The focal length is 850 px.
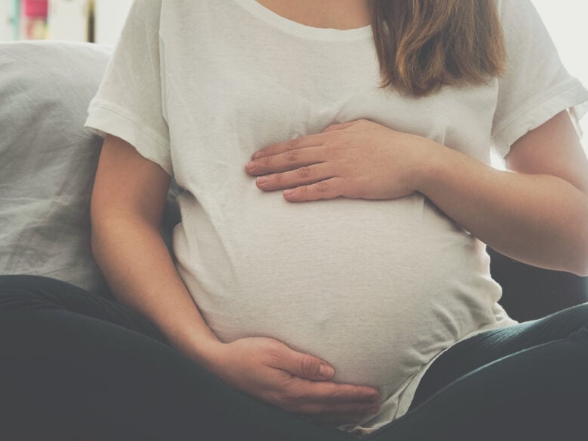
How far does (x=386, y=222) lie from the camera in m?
0.85

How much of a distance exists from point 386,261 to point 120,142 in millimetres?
330

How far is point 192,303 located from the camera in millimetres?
873

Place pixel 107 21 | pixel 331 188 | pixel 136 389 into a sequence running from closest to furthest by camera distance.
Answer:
pixel 136 389 → pixel 331 188 → pixel 107 21

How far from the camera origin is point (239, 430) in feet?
2.38

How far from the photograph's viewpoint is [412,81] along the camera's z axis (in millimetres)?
916

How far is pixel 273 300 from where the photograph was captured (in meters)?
0.82

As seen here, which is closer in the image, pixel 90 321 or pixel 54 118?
pixel 90 321

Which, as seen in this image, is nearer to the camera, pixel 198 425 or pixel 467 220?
pixel 198 425

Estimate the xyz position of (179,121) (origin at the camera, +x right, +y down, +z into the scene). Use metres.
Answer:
(-0.12, -0.11, 0.92)

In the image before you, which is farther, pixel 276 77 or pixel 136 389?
pixel 276 77

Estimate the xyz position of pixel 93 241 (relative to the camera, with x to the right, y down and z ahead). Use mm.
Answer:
(-219, 23, 935)

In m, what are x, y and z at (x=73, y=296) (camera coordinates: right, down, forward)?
(-0.21, 0.07, 0.80)

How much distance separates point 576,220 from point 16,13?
10.1ft

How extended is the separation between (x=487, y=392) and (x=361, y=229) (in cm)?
23

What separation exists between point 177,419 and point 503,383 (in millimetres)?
273

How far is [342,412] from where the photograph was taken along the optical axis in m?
0.82

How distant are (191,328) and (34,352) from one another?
0.52 feet

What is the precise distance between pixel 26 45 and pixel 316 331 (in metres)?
0.54

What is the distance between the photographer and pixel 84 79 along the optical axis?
3.40 feet

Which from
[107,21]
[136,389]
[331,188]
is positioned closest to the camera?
[136,389]

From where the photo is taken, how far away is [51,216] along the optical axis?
0.95 metres

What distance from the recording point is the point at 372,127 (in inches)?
35.4
